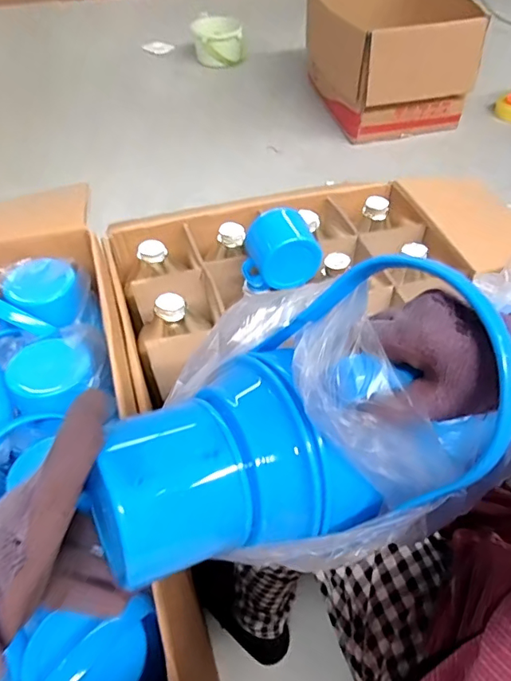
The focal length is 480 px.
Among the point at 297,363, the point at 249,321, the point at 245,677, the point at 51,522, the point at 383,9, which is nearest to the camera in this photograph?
the point at 51,522

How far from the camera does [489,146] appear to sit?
1.883 meters

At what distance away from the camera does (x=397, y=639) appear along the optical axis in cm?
39.2

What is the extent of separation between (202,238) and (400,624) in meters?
0.727

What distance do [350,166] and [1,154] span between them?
1376mm

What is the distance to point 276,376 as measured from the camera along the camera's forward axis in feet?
1.038

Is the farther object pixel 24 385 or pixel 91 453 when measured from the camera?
pixel 24 385

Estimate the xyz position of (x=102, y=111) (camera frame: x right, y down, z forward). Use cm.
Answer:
(-49.2, -73.8, 165.7)

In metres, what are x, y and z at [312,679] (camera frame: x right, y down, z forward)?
(0.089, 0.535, 0.717)

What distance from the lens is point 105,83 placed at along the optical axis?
1.957 metres

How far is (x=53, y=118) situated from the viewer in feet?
7.571

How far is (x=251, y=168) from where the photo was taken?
5.644 ft

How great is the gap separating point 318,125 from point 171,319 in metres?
1.422

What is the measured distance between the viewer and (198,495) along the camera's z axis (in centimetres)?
30.4

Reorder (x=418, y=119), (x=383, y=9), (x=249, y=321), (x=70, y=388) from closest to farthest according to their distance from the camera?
1. (x=249, y=321)
2. (x=70, y=388)
3. (x=383, y=9)
4. (x=418, y=119)

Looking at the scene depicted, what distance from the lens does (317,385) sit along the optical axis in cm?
28.0

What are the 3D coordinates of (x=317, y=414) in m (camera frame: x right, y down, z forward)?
(0.037, 0.044, 0.282)

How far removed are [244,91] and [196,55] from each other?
18.71 inches

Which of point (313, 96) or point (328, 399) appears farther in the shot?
point (313, 96)

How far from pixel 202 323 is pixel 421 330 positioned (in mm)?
594

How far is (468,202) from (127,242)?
0.655 meters

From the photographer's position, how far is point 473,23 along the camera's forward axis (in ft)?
5.237

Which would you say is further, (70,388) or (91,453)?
(70,388)
